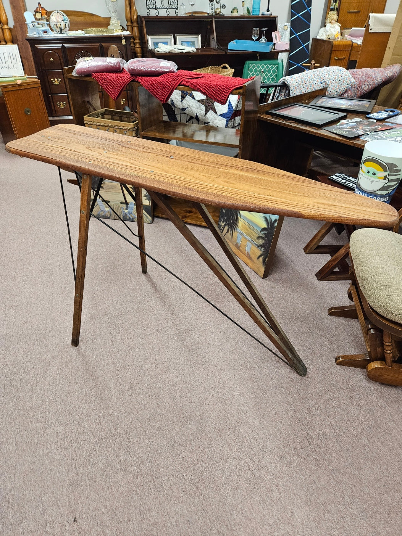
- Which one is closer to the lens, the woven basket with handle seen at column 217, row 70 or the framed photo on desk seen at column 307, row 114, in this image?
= framed photo on desk
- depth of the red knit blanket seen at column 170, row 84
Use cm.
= 226.7
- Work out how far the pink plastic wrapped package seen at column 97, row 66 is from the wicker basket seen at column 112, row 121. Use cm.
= 33.2
